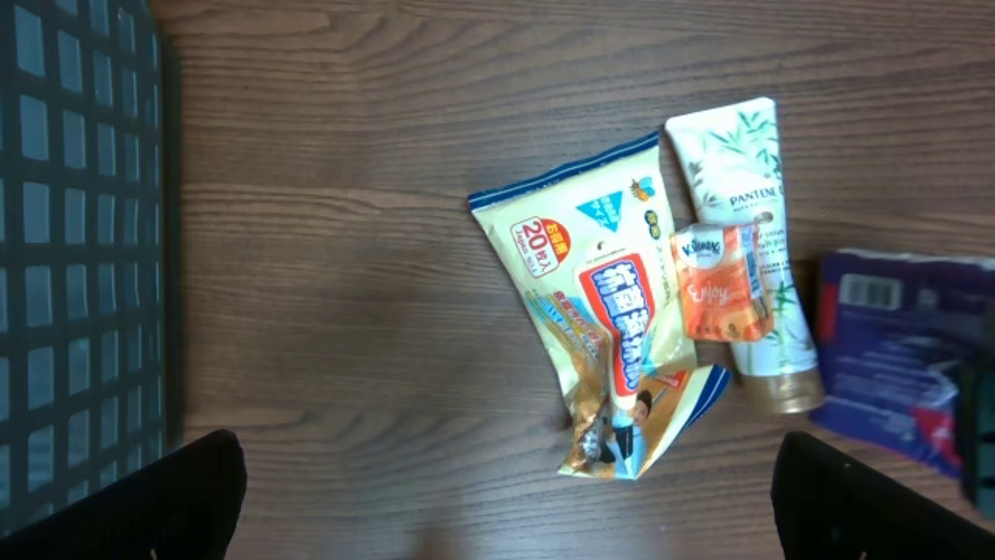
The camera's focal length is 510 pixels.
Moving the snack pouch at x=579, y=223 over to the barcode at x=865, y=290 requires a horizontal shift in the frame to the right.
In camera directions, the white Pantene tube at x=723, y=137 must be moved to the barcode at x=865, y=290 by 8 cm to the right, 10 cm down and 3 cm back.
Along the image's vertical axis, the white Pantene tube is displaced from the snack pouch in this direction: up.
